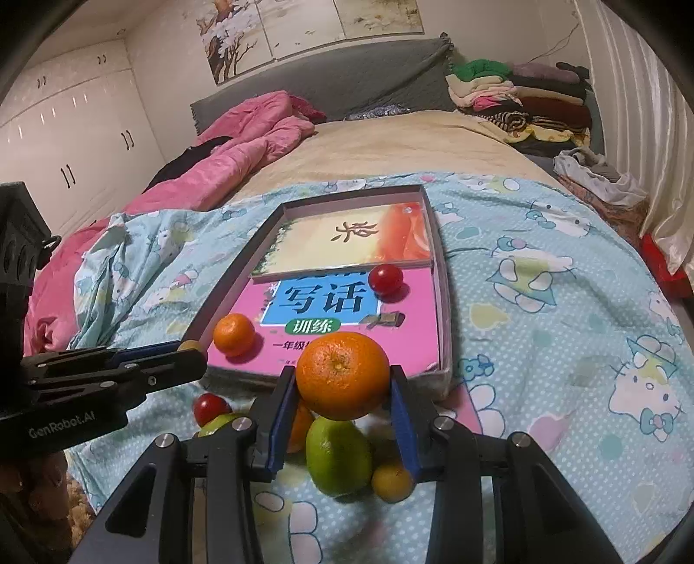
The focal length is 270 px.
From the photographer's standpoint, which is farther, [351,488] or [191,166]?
[191,166]

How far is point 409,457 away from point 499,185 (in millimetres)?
445

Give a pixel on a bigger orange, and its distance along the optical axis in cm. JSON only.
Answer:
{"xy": [342, 375], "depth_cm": 9.9}

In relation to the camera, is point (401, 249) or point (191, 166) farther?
point (191, 166)

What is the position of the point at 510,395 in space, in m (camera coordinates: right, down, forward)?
(0.107, 0.059, 0.141)

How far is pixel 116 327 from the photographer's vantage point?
31.3 cm

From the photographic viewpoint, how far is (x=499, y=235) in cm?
25.9

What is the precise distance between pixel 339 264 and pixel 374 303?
0.07 meters

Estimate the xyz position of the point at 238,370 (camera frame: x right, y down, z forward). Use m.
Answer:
(-0.076, 0.048, 0.176)

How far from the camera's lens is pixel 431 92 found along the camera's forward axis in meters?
1.35

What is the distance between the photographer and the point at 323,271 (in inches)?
10.95

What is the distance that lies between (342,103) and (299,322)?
194.2cm

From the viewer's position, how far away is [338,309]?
0.783ft

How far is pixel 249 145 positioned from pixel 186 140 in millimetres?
1911

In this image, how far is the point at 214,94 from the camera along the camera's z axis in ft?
5.07

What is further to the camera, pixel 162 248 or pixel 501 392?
pixel 162 248

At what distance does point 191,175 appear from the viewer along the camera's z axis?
24.46 inches

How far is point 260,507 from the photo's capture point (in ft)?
0.45
